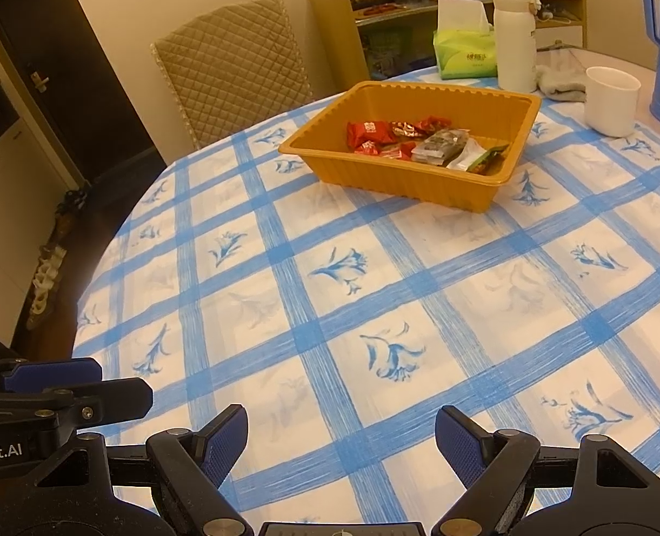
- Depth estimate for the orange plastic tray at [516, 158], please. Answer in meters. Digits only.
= 0.354
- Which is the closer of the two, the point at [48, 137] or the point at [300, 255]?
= point at [300, 255]
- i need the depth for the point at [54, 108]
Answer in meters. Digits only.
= 2.423
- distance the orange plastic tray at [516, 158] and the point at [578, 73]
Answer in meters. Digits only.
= 0.408
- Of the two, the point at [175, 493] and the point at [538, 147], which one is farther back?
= point at [538, 147]
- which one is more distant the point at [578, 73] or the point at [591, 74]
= point at [578, 73]
